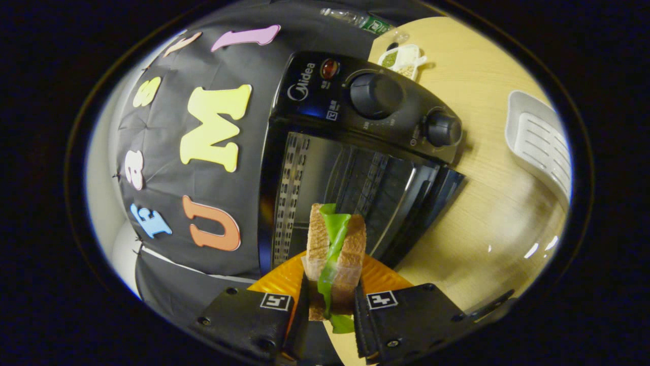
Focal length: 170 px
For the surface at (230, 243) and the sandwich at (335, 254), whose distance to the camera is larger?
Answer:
The surface at (230, 243).
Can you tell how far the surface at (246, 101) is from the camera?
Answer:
About 441 mm.
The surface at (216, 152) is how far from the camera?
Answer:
About 488 mm.
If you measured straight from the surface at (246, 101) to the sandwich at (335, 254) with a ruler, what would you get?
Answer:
About 590 mm.
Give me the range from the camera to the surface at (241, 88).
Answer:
About 411 mm.
